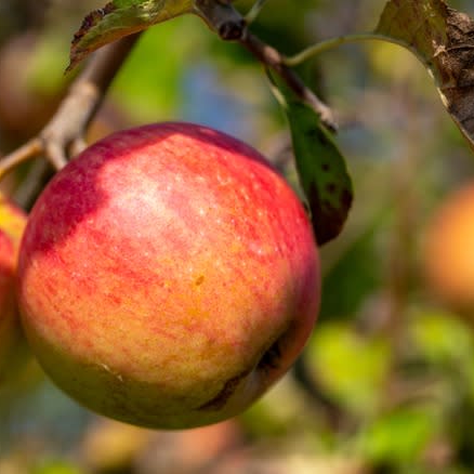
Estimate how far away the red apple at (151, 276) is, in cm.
85.4
